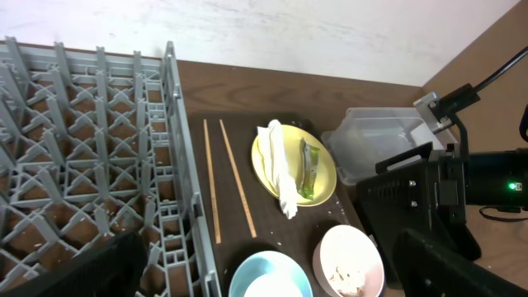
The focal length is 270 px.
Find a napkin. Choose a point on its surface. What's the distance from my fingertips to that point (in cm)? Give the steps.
Where the fingertips would meet: at (263, 243), depth ≈ 9.5 cm
Napkin: at (279, 177), depth ≈ 47.6 cm
Forward = object depth - fingertip depth = 47.6 - 9.5 = 38.1 cm
Right of the fingertips ≈ 2.4 cm
Down from the fingertips ≈ 1.8 cm
Straight-line distance = sqrt(forward^2 + right^2 + down^2) = sqrt(38.1^2 + 2.4^2 + 1.8^2) = 38.2 cm
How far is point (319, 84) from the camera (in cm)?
75.7
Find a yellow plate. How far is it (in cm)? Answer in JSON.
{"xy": [294, 133], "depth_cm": 58.5}
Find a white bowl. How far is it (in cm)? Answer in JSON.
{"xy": [345, 247], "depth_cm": 46.6}
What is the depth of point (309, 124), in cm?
63.4
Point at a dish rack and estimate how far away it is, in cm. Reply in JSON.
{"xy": [100, 177], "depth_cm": 35.3}
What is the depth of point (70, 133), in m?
0.403
